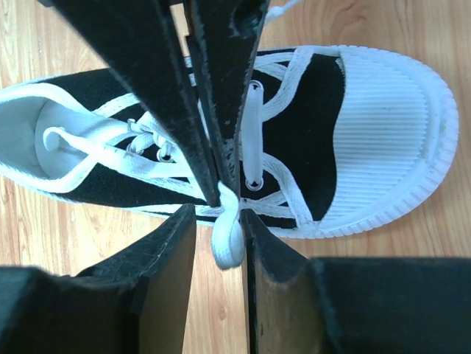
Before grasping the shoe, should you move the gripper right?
yes
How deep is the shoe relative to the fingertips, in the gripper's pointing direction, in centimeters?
The axial distance from the jaws to the shoe is 2.4 cm.
